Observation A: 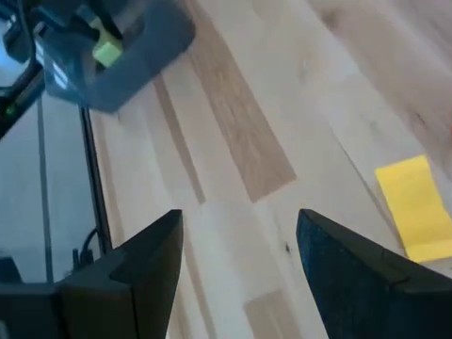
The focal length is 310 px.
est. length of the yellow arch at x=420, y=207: 6 cm
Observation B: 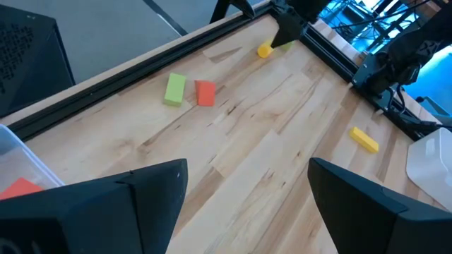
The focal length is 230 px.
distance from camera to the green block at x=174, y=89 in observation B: 40 cm
